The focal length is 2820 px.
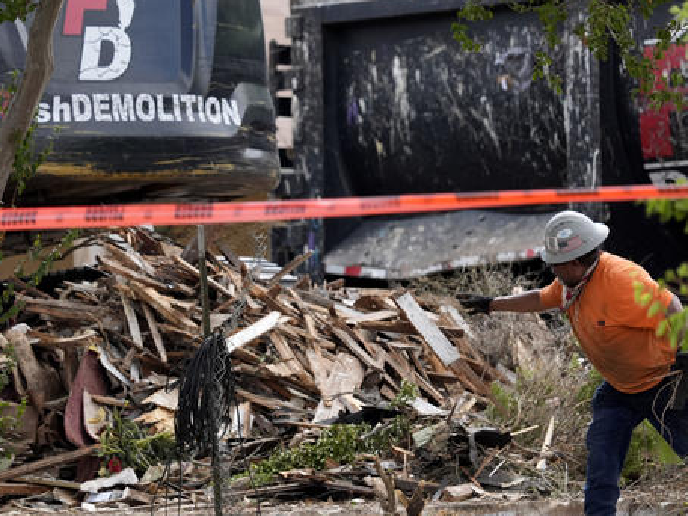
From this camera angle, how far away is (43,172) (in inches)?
683

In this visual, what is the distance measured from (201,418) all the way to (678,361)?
94.0 inches

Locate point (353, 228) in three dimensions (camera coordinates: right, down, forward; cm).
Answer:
(10, -29, 2816)

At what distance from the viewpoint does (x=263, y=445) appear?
55.9 ft

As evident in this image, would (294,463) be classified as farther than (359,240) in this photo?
No

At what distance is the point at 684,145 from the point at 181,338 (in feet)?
21.3

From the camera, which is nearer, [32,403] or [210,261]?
[32,403]

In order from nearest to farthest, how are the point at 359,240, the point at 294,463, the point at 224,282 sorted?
the point at 294,463
the point at 224,282
the point at 359,240

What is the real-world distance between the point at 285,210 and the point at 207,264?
943cm

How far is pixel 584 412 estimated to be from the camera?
17975 mm

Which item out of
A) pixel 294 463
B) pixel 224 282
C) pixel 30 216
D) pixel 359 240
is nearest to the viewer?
pixel 30 216

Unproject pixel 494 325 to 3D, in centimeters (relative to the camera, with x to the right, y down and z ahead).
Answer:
(112, 50, 2101)

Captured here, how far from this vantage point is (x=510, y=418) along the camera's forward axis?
17728mm

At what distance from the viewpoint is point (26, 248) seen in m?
19.3

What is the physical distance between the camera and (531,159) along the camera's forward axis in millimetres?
25616

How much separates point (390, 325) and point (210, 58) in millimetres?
2976

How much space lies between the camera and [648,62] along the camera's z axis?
1366 cm

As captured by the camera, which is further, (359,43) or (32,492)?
(359,43)

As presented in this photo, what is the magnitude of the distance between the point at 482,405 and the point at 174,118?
2846 mm

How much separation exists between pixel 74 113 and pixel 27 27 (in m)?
0.66

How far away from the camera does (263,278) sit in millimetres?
21145

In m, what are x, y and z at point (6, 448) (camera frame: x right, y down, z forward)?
(-1.92, 1.08, 16.03)

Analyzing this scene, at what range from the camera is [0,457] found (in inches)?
627
